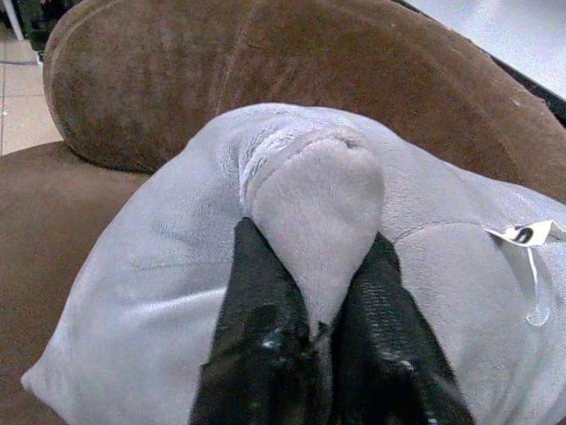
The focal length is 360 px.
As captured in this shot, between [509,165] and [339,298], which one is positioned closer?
[339,298]

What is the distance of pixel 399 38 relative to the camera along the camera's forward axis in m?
0.408

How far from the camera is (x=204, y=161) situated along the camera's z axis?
12.8cm

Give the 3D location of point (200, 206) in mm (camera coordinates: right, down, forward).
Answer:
(-28, -1, 122)

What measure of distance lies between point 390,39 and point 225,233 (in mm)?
383

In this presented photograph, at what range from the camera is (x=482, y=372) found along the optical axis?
0.324 ft

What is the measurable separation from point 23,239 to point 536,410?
22.32 inches

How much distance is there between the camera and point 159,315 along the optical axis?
4.55 inches

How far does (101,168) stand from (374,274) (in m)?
0.664

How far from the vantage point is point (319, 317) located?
2.40 inches

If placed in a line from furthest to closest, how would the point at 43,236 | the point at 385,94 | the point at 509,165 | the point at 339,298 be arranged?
the point at 43,236
the point at 385,94
the point at 509,165
the point at 339,298

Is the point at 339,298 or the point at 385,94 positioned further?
the point at 385,94

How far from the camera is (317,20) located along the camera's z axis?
0.452 meters

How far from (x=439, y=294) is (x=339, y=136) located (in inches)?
2.29

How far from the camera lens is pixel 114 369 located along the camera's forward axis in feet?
0.414

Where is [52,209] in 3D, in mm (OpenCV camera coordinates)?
(-343, -2, 532)

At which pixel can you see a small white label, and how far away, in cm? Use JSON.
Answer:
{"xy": [529, 236], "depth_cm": 11.0}

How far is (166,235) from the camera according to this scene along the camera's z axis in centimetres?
12.6
